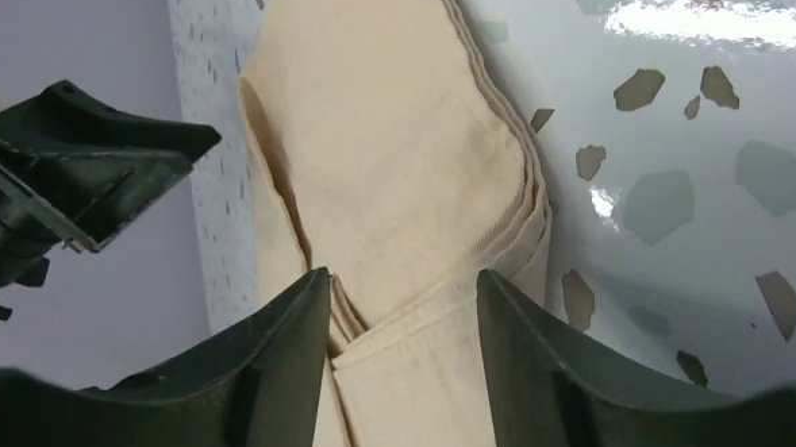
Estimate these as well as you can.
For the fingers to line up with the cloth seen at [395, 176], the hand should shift 4 mm left.
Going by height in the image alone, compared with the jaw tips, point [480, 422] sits lower.
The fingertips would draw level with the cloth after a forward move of 69 mm.
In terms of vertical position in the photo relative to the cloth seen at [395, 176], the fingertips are further down.
